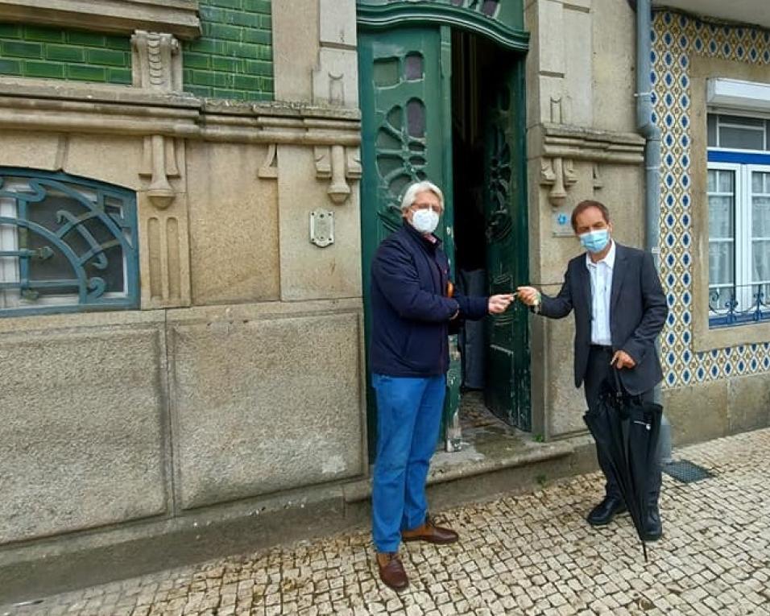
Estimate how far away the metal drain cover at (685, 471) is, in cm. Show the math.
Endpoints: (664, 463), (706, 479)
Physical size ≈ 34.5 cm
Size in the image = √((706 - 664)² + (479 - 463)²) = 45 px
Focal length ≈ 500 px
Distance = focal length × physical size / size in the image = 500 × 34.5 / 45 = 383.3 cm
